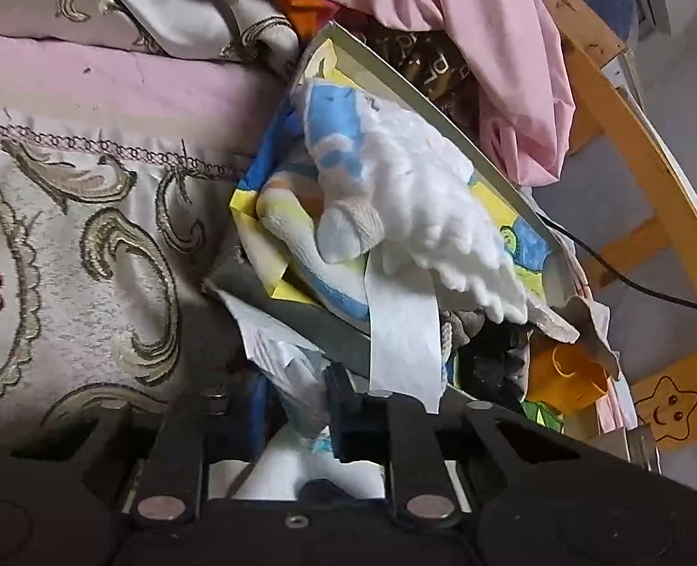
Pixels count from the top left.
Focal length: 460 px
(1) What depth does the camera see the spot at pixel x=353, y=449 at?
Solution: Maybe 10.5 centimetres.
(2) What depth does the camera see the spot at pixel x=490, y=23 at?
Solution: Maybe 40.0 centimetres.
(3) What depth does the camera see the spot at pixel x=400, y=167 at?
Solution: Maybe 17.7 centimetres.
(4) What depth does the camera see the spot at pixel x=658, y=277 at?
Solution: Maybe 54.8 centimetres.
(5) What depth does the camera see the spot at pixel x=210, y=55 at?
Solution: Maybe 30.4 centimetres.
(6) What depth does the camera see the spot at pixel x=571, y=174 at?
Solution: Maybe 63.9 centimetres.
